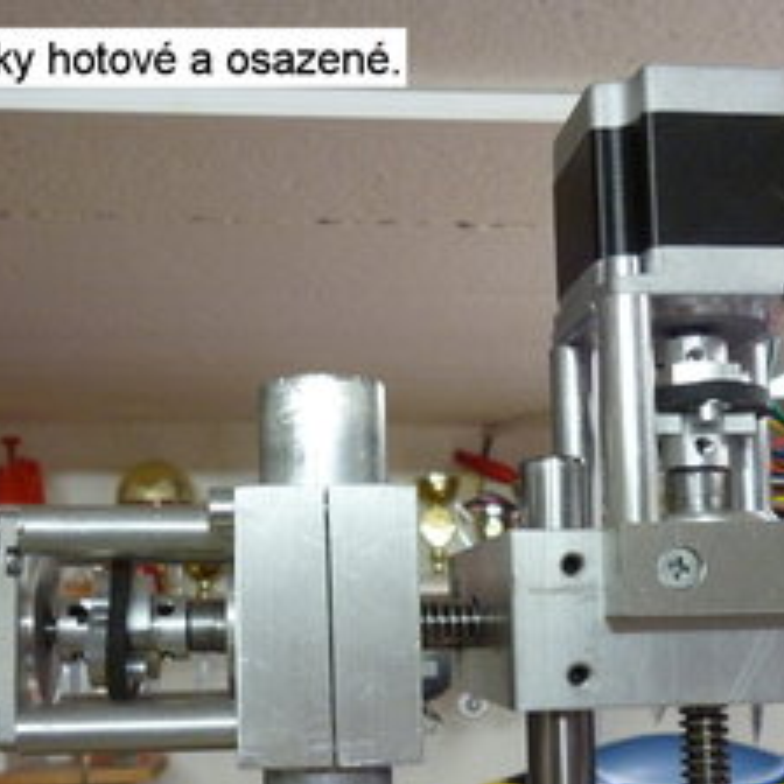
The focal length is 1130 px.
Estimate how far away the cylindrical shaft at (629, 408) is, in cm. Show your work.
Endpoints: (626, 292), (632, 523)
Physical size: about 5.4 cm
Size in pixels = sqrt((632 - 626)^2 + (523 - 292)^2) = 231 px
Depth = focal length * physical size / size in pixels = 1130 * 5.4 / 231 = 26.4 cm
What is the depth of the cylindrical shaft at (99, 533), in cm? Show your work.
Endpoints: (16, 533), (229, 534)
Physical size: about 5.3 cm
Size in pixels = sqrt((229 - 16)^2 + (534 - 533)^2) = 213 px
Depth = focal length * physical size / size in pixels = 1130 * 5.3 / 213 = 28.1 cm
